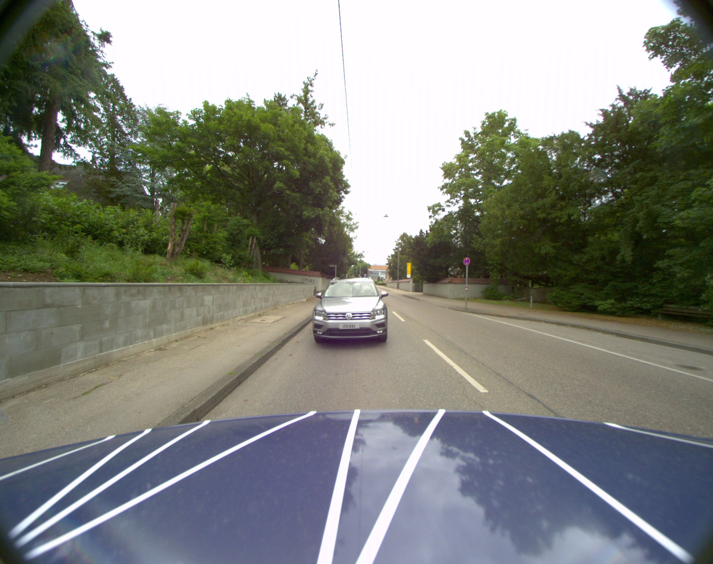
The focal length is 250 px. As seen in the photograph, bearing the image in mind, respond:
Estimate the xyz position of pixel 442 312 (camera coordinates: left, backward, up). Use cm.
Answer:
(-458, -1354, -150)

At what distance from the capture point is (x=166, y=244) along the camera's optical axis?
29.3 ft

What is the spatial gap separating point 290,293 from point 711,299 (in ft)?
54.5

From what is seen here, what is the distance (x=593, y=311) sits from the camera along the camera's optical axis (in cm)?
1321

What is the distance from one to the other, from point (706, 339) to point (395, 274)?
54.5 m

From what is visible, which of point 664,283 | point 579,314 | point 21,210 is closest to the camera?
point 21,210

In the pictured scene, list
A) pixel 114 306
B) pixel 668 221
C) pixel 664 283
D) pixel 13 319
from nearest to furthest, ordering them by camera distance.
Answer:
1. pixel 13 319
2. pixel 114 306
3. pixel 668 221
4. pixel 664 283

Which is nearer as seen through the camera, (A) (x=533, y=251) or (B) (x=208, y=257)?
(B) (x=208, y=257)

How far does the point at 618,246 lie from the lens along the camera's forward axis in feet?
38.2

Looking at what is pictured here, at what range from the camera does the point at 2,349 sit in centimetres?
274

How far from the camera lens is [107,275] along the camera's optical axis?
5.56m

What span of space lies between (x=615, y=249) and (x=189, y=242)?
19.6 meters

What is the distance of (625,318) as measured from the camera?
11.5m

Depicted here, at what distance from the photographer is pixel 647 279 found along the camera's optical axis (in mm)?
12526

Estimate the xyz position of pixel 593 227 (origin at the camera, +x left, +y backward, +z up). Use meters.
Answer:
(-11.63, -12.37, 2.83)

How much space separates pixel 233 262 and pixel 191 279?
16.6 ft

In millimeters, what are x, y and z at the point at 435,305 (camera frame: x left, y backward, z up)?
(-5561, -17988, -1497)

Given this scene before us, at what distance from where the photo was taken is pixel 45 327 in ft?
10.2

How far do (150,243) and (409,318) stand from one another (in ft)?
33.9

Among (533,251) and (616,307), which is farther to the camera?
(533,251)

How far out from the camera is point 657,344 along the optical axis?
7009mm

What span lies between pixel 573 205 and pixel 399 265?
48.0m

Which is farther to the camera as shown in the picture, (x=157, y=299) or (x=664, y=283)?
(x=664, y=283)
